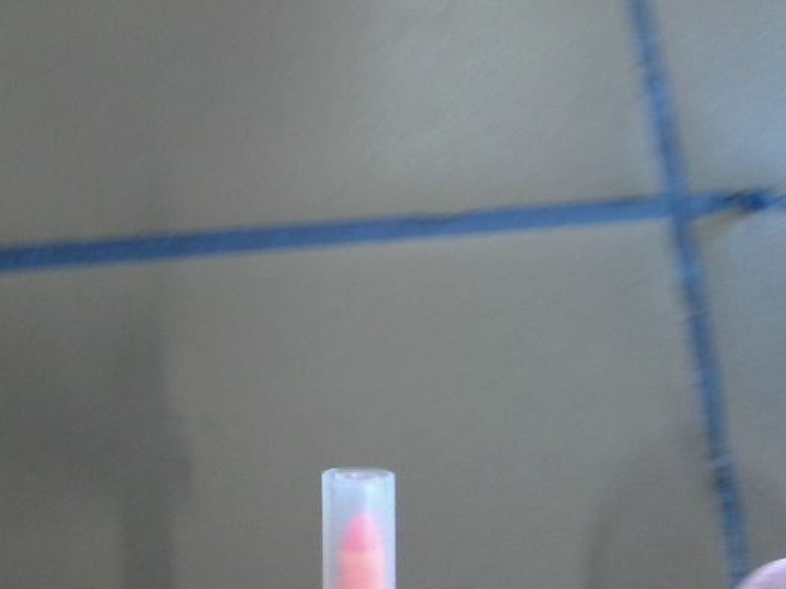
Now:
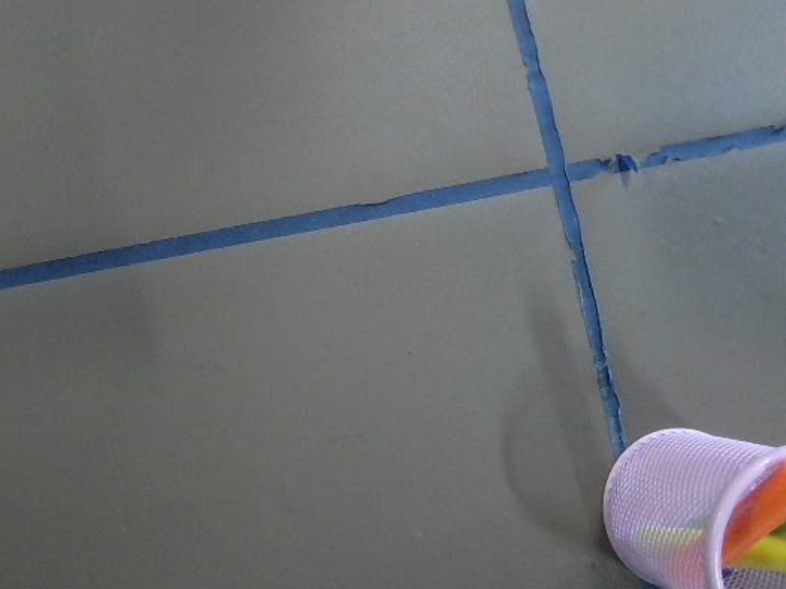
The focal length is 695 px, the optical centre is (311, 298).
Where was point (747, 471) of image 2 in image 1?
out of view
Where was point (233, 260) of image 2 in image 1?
[246, 270]
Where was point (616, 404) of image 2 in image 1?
[732, 518]
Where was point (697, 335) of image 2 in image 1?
out of view
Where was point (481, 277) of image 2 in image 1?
[572, 328]
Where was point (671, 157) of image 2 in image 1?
out of view
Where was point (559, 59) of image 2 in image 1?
[679, 66]
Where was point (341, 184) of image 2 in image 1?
[399, 186]
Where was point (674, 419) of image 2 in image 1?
out of view
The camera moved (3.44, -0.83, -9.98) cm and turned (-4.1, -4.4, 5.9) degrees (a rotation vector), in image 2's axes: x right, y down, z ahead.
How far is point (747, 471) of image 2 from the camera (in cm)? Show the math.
Same point in image 1: out of view, so can't triangulate
Depth ≈ 26.8 cm
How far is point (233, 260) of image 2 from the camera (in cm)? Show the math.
Same point in image 1: (246, 270)
Lens distortion: small
Corrected for the turn = (246, 270) rotated by (4.1, 4.4, -5.9) degrees = (294, 224)
Disparity in x = 294 − 233 = 61 px
Pixels from centre = 294 − 311 = -17 px
Depth = (focal length × move right − pixels from centre × move ahead) ÷ disparity = (695 × 3.44 − (-17) × (-9.98)) ÷ 61 = (2390.8 − 169.66) ÷ 61 = 2221.14 ÷ 61 = 36.4 cm
